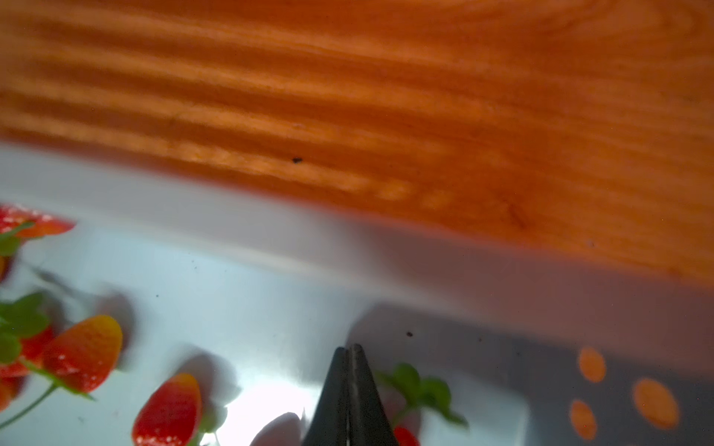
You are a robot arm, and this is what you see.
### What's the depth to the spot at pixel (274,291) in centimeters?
Estimated at 10.5 centimeters.

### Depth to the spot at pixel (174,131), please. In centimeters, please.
About 11.9 centimeters.

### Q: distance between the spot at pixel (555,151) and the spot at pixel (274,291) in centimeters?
Roughly 12.3 centimeters.

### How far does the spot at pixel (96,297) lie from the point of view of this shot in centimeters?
Around 11.6 centimeters.

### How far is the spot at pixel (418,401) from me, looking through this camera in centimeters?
About 9.6 centimeters.

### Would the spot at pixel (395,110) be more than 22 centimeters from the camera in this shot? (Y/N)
N

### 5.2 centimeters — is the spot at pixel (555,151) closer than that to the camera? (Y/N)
N

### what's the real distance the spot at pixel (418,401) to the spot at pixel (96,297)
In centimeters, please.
It's about 14.9 centimeters.

